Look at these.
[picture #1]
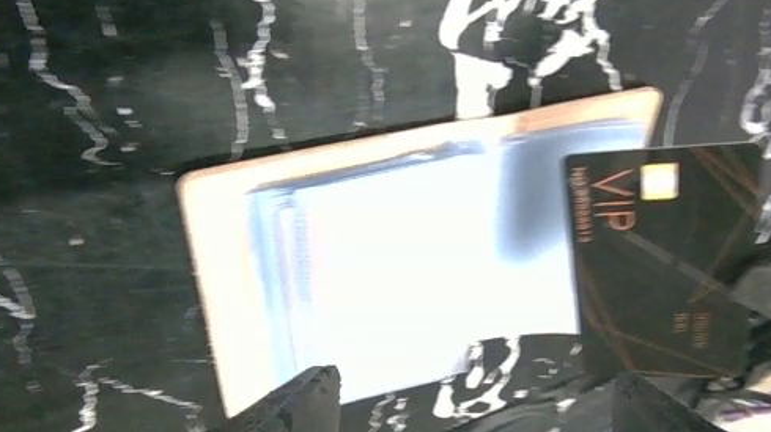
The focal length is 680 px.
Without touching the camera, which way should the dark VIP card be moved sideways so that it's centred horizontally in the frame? left
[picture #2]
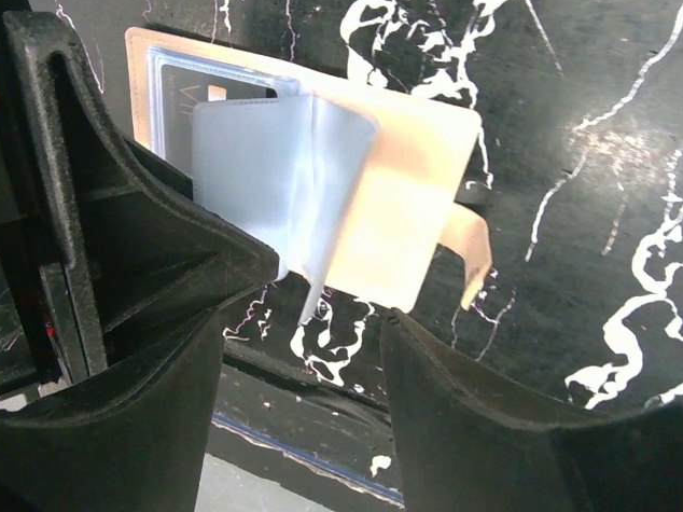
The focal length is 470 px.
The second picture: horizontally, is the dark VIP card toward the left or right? left
